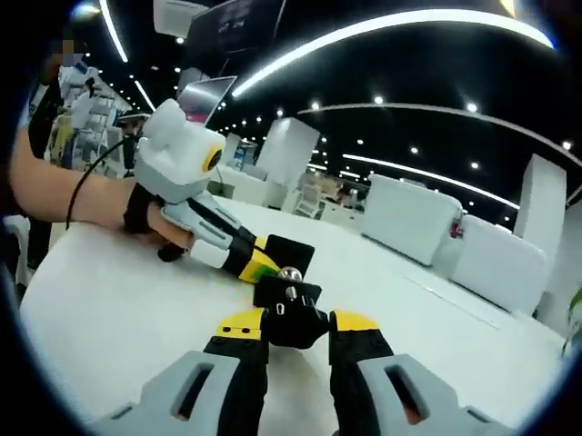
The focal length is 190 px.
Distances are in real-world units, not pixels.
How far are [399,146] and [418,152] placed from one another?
506 mm

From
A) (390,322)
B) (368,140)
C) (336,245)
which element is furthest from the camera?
(368,140)

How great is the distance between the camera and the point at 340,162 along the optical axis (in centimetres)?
511.0

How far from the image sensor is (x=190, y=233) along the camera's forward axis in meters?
0.138

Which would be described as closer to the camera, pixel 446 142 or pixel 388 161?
pixel 446 142

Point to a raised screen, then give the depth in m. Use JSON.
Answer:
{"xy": [207, 94], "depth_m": 0.554}

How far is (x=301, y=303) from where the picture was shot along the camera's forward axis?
0.104m

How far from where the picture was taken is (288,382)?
83mm

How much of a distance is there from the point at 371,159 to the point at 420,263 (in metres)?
4.645

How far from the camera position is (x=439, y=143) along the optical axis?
3.055 m

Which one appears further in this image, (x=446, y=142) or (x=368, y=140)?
(x=368, y=140)

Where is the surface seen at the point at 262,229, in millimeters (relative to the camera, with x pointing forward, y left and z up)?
(386, 80, -22)

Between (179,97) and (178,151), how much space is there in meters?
0.834

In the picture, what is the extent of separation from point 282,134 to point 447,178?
4.338 metres

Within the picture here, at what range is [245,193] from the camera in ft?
6.827

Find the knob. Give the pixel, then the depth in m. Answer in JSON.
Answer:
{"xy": [291, 314], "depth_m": 0.100}

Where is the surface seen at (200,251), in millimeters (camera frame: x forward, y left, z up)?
(138, 81, -26)

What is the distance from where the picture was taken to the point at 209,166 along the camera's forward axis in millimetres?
151

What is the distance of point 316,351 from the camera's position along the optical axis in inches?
4.61
